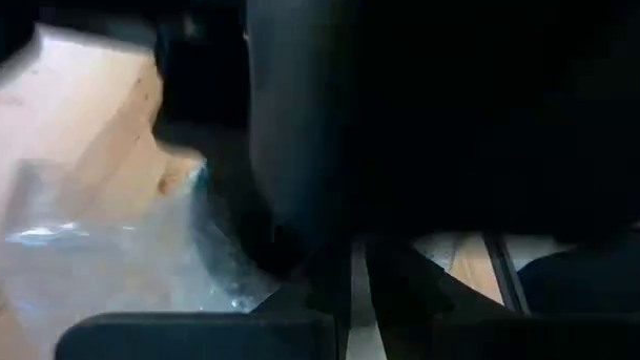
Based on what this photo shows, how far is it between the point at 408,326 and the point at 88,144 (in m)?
0.255

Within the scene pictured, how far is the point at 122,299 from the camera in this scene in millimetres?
187

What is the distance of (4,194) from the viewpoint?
205mm

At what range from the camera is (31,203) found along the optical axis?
8.09 inches

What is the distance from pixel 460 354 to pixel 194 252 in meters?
0.193

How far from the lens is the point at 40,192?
21.1 centimetres

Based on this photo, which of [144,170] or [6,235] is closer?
[6,235]

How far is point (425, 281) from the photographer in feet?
0.225

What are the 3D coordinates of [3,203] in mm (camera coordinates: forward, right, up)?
(202, -186, -14)

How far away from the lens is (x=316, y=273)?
2.85 inches

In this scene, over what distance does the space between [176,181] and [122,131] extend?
0.060 m

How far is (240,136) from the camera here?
11.3 cm

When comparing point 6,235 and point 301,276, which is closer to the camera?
point 301,276

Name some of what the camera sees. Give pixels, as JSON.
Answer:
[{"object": "pale strip", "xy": [356, 266]}]

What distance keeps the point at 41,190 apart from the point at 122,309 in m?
0.095

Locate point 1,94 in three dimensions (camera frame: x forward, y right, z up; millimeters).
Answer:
(247, -227, 61)

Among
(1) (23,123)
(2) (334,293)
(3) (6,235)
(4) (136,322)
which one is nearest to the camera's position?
(4) (136,322)

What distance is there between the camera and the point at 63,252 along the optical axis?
0.194m
